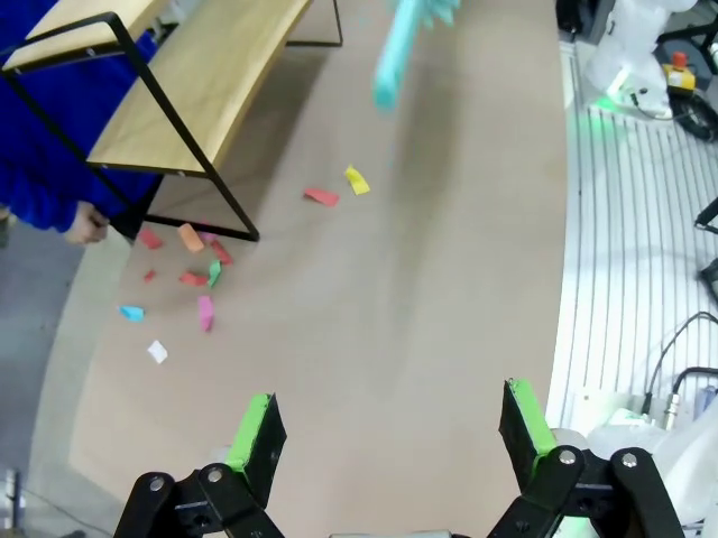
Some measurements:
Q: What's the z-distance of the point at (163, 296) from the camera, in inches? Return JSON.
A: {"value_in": 20.3}
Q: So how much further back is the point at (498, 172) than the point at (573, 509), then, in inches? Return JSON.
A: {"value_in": 17.8}
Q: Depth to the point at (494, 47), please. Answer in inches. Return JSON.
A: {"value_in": 24.7}
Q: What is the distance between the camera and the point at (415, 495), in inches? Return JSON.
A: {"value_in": 15.9}
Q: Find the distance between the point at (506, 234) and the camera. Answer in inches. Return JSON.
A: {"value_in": 19.7}
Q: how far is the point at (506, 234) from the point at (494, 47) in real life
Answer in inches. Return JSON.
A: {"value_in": 15.1}
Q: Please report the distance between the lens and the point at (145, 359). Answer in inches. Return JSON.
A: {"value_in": 19.1}
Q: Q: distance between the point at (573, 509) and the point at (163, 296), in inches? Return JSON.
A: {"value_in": 21.4}
